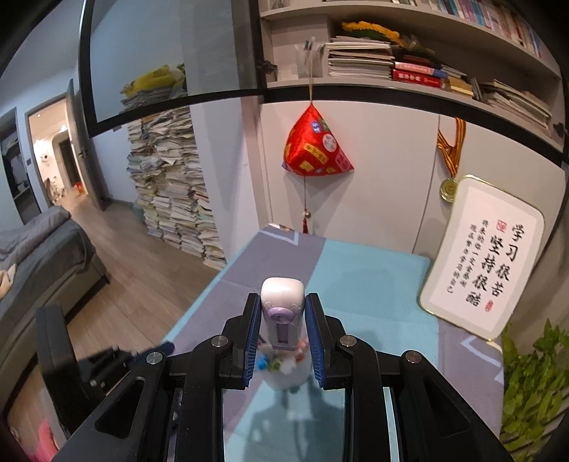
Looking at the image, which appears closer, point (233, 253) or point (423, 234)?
point (423, 234)

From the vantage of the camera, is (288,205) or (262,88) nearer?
(262,88)

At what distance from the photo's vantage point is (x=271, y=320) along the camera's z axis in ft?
0.38

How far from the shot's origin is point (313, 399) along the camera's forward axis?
232 millimetres

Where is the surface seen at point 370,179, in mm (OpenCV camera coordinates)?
(250, -180, 570)

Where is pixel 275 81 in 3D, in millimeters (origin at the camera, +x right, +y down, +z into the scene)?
(-25, -527, 575)

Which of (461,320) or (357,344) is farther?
(461,320)

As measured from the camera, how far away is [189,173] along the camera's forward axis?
3.013 ft

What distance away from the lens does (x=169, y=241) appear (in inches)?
55.81

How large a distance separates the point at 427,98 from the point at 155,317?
4.567 feet

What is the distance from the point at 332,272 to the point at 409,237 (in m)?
0.36

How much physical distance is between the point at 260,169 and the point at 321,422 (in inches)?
27.66

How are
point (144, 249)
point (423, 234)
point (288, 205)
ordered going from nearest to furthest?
point (423, 234), point (288, 205), point (144, 249)

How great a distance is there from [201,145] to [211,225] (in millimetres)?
468

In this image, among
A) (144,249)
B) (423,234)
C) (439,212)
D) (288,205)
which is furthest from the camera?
(144,249)

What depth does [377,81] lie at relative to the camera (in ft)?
1.36

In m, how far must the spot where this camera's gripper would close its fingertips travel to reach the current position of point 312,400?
0.20

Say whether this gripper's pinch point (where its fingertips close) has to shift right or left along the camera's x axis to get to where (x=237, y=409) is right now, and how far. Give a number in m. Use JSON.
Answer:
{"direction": "left", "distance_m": 0.061}

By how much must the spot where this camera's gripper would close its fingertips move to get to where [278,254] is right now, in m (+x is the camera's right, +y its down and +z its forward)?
(-0.009, -0.011, 0.345)

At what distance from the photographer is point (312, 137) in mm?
477

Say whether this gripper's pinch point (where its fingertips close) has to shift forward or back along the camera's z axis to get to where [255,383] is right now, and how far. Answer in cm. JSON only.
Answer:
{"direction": "forward", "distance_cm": 12.7}

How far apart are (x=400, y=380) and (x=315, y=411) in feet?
0.75

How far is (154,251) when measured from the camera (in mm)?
1397

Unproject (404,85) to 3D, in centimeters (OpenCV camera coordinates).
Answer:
(30.8, -39.9, 38.3)

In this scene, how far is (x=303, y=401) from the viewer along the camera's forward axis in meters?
0.23

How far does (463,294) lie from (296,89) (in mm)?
648

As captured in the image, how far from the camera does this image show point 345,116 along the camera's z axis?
497mm
